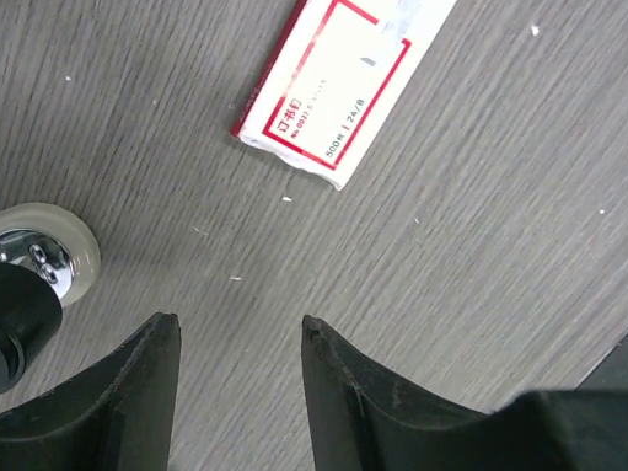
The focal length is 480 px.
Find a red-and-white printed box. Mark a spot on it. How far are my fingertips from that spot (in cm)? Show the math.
Where the fingertips would meet: pixel (238, 326), depth ≈ 14.9 cm
Red-and-white printed box: pixel (361, 27), depth ≈ 13.4 cm
Ahead = object depth − fingertip depth = 13.4 − 14.9 = -1.5 cm
Right of the fingertips ≈ 3.5 cm
Down from the fingertips ≈ -8.5 cm
Distance = √(ahead² + right² + down²) = √((-1.5)² + 3.5² + (-8.5)²) = 9.3 cm
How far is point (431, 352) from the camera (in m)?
0.205
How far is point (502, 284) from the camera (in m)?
0.194
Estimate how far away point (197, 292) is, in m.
0.179
